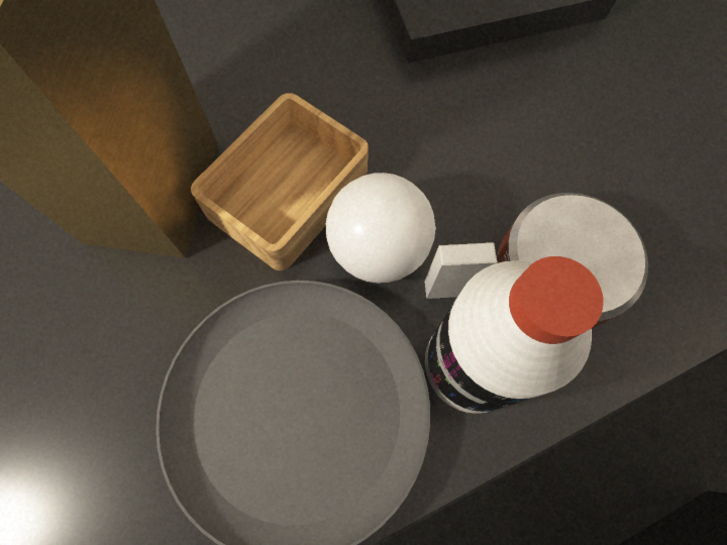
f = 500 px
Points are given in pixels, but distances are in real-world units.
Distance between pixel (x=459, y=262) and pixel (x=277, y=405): 0.14 meters
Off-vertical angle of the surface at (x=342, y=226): 42 deg
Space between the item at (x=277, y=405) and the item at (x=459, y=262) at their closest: 0.03 meters
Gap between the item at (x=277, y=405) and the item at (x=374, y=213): 0.01 meters
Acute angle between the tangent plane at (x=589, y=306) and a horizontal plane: 0 deg
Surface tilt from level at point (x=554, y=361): 59 deg
